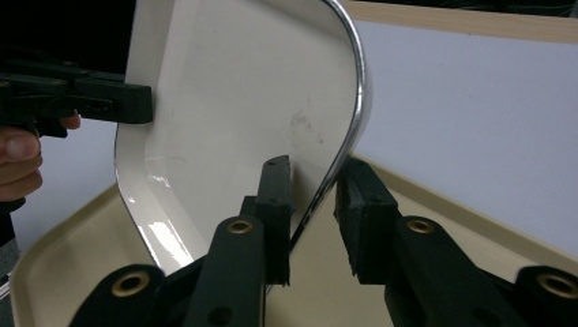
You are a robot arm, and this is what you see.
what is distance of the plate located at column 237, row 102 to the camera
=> 14cm
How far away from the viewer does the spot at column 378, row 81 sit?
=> 33cm
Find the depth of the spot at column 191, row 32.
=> 17cm
